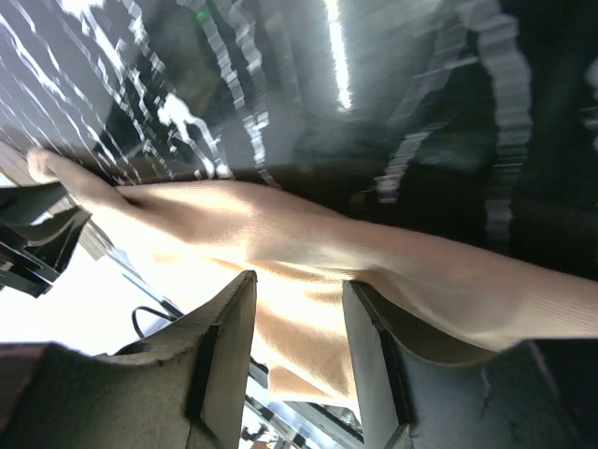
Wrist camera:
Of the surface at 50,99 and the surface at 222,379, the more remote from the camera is the surface at 50,99.
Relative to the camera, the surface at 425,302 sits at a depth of 10.7 centimeters.
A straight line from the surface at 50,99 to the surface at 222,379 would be 23.9 centimeters long.
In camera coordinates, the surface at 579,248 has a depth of 7.8 centimeters.
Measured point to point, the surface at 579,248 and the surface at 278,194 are 9.2 centimeters apart.
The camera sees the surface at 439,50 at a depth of 6.7 centimeters.
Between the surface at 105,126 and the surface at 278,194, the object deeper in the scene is the surface at 105,126.
